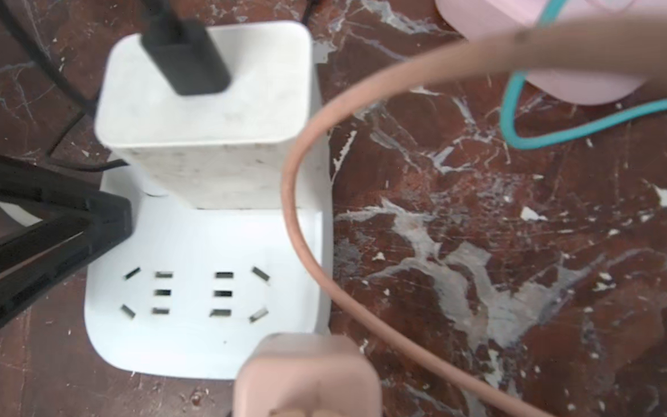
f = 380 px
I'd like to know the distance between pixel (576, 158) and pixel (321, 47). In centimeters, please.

12.1 centimetres

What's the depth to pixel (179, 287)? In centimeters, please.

14.2 centimetres

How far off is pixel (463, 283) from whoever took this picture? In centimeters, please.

15.9 centimetres

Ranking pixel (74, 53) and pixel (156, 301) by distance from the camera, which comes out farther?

pixel (74, 53)

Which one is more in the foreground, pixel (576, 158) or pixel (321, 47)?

pixel (576, 158)

